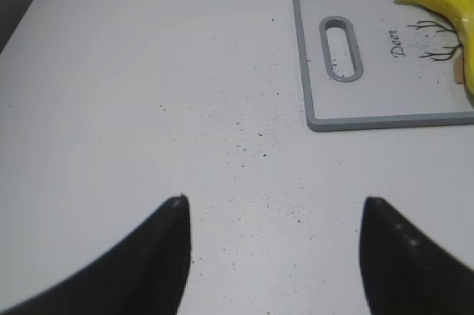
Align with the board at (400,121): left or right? right
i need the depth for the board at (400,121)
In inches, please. approximately 15.8 inches
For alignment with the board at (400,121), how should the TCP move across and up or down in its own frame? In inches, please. 4.9 inches right, 2.8 inches down
